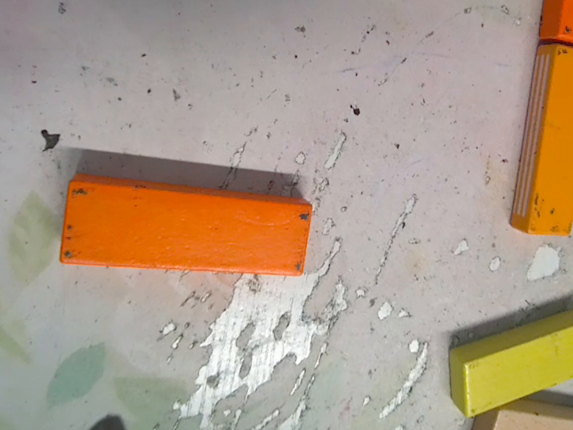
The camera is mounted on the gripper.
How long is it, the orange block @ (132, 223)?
About 0.09 m
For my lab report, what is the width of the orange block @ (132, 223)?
About 0.03 m
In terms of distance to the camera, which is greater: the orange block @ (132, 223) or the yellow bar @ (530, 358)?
The yellow bar
